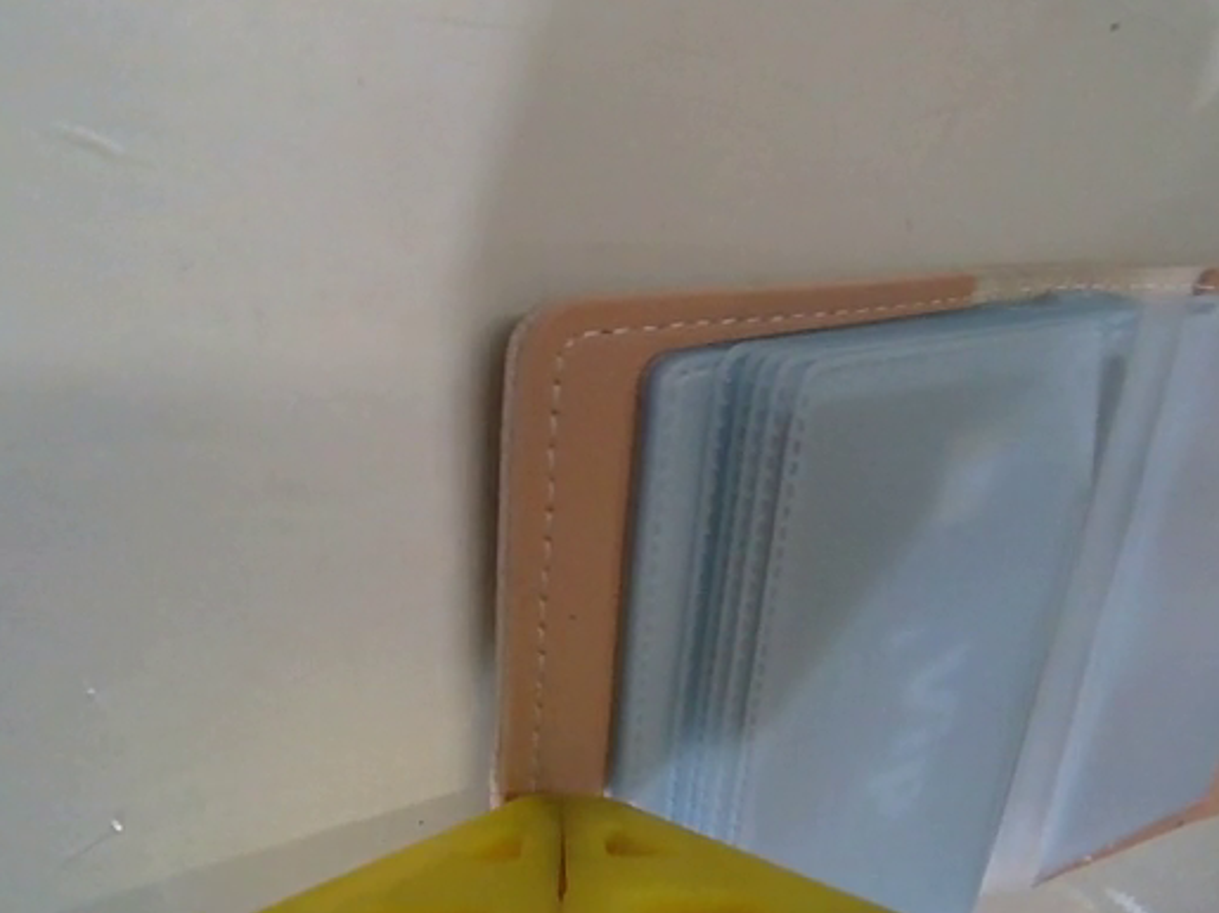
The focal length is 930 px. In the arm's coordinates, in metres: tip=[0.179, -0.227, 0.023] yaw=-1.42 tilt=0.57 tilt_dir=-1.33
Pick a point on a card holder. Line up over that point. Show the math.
Card holder: at (550, 526)
Spot straight below the gripper: (520, 795)
Offset right in the picture ≈ 0.000 m
Offset up in the picture ≈ 0.034 m
Picture right, in the arm's axes = (cos(yaw), sin(yaw)) = (cos(-1.42), sin(-1.42)) = (0.150, -0.989)
Picture up, in the arm's axes = (-sin(yaw), cos(yaw)) = (0.989, 0.150)
Move = offset right · picture right + offset up · picture up = 0.000 · (0.150, -0.989) + 0.034 · (0.989, 0.150) = (0.034, 0.005) m
Goal = tip + move = (0.179, -0.227) + (0.034, 0.005) = (0.213, -0.222) m
Length of the move = √(0.034² + 0.005²) = 0.034 m
Already lined up (within 0.02 m)? 0.034 ≥ 0.02, so no
